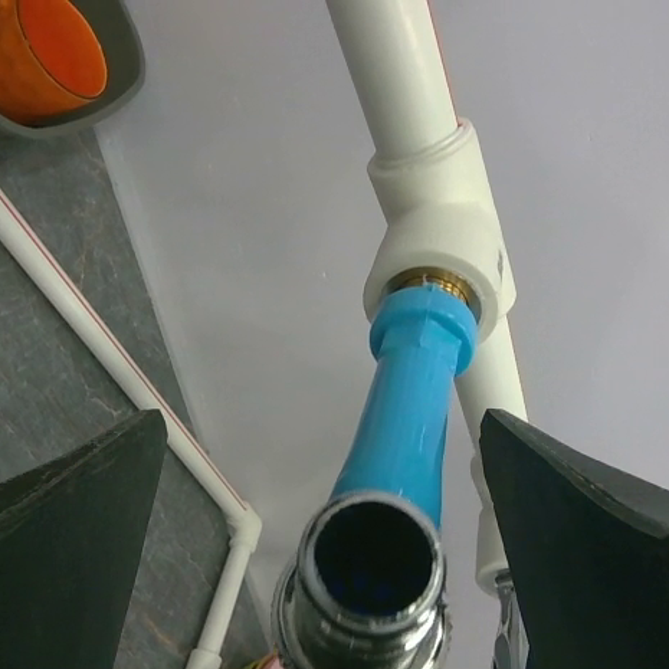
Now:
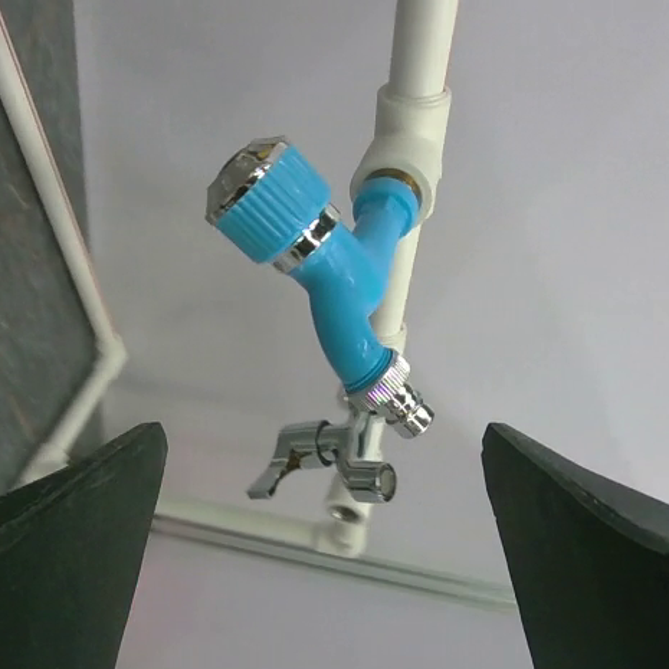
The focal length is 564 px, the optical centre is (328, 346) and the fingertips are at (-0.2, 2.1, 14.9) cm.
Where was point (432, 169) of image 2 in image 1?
[480, 246]
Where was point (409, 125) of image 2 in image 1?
[424, 194]
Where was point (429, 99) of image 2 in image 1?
[440, 146]
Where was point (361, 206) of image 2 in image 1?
[382, 340]
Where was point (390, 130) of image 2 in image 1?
[400, 211]
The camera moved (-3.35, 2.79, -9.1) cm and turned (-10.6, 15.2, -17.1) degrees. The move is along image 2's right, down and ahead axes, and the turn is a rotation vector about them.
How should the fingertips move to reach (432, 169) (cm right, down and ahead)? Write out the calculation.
Same point in image 1: (480, 246)
Lens distortion: small
Corrected for the turn = (480, 246) rotated by (10.6, -15.2, 17.1) degrees = (370, 169)
Parallax in x = 370 - 432 = -62 px
Pixels from centre = 370 - 328 = 42 px
Depth = (focal length * move right - pixels from centre * move ahead) / parallax = (564 * (-3.35) - 42 * (-9.1)) / (-62) = (-1889.4 - (-382.2)) / (-62) = -1507.2 / (-62) = 24.3 cm
Right of the camera = (x - centre x) * depth / focal length = (432 - 328) * 24.3 / 564 = 4.5 cm
Down from the camera = (y - centre y) * depth / focal length = (169 - 346) * 24.3 / 564 = -7.6 cm
Offset = (right, down, depth) - fingertips = (4.5, -7.6, 24.3) - (-0.2, 2.1, 14.9) = (4.7, -9.7, 9.4) cm
Between the fingers? no
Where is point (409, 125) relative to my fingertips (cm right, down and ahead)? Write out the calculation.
Same point in image 1: (424, 194)
Lens distortion: small
Corrected for the turn = (424, 194) rotated by (10.6, -15.2, 17.1) degrees = (335, 95)
Parallax in x = 335 - 409 = -74 px
Pixels from centre = 335 - 328 = 7 px
Depth = (focal length * move right - pixels from centre * move ahead) / parallax = (564 * (-3.35) - 7 * (-9.1)) / (-74) = (-1889.4 - (-63.7)) / (-74) = -1825.7 / (-74) = 24.7 cm
Right of the camera = (x - centre x) * depth / focal length = (409 - 328) * 24.7 / 564 = 3.5 cm
Down from the camera = (y - centre y) * depth / focal length = (125 - 346) * 24.7 / 564 = -9.7 cm
Offset = (right, down, depth) - fingertips = (3.5, -9.7, 24.7) - (-0.2, 2.1, 14.9) = (3.7, -11.8, 9.8) cm
Between the fingers? no
